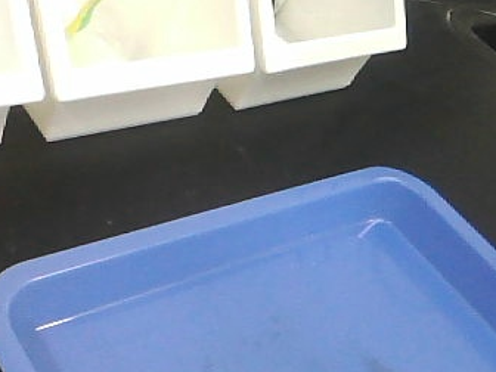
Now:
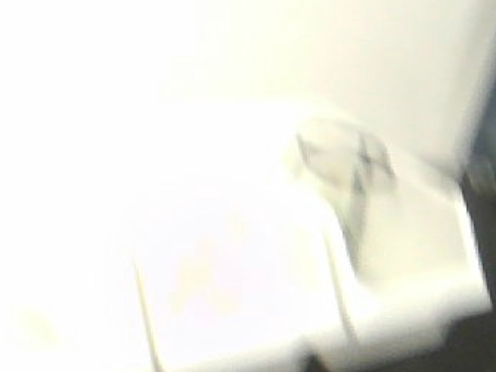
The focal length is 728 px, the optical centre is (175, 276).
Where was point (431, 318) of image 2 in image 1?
[344, 54]
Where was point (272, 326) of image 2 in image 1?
[179, 50]
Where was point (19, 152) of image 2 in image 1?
out of view
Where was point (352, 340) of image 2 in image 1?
[259, 67]
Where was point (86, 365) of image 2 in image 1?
out of view
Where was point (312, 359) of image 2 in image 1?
[214, 86]
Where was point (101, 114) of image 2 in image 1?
out of view
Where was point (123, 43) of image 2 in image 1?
out of view
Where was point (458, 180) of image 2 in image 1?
out of view
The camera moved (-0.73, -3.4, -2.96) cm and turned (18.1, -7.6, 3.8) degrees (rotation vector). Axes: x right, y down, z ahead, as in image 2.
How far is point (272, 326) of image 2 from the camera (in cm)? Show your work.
Same point in image 1: (179, 50)
Lens distortion: small
Corrected for the turn = (179, 50) rotated by (-18.1, 7.6, -3.8) degrees = (268, 283)
Parallax in y = 283 - 326 = -43 px
Pixels from centre = 283 - 276 = 7 px
Depth = (focal length × move down - pixels from centre × move ahead) / parallax = (728 × (-3.4) - 7 × (-2.96)) / (-43) = (-2475.2 - (-20.72)) / (-43) = -2454.48 / (-43) = 57.1 cm
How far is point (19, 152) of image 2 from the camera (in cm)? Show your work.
Same point in image 1: out of view, so can't triangulate
Depth by eye ≈ 65.9 cm
